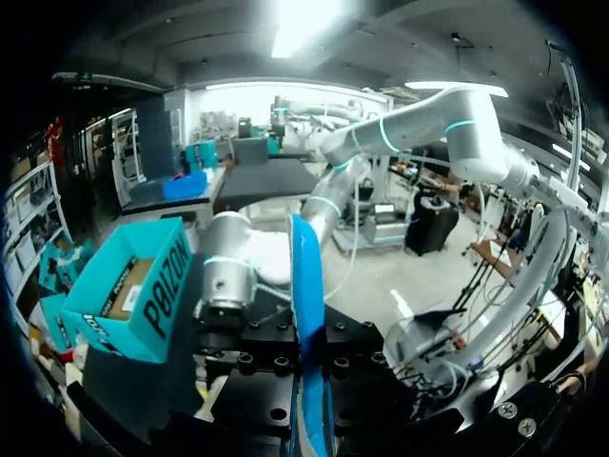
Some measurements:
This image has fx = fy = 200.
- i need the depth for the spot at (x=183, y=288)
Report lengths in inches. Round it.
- About 19 in.
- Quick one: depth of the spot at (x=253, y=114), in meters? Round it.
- The spot at (x=253, y=114) sits about 4.05 m away.
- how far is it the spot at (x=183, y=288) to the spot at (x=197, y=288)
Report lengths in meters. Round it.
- roughly 0.05 m
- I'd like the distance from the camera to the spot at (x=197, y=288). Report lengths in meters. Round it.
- 0.50 m from the camera.
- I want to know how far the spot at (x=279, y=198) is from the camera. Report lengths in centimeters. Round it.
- Somewhere near 125 cm.
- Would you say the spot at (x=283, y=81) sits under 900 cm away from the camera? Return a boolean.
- True
